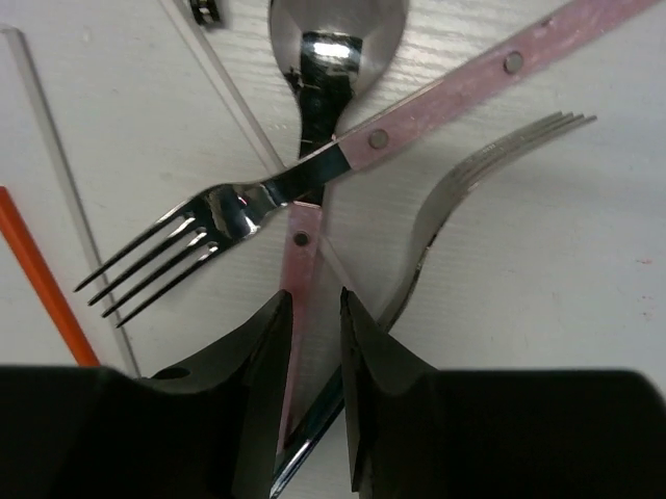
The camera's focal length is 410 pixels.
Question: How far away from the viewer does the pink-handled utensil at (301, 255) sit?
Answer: 15.1 cm

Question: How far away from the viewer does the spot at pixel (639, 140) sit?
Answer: 13.7 cm

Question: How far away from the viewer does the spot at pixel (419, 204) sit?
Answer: 15.0 cm

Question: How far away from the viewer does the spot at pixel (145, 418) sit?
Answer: 4.4 cm

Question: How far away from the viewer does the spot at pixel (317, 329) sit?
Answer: 16.9 cm

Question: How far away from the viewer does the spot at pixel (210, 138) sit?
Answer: 14.9 cm

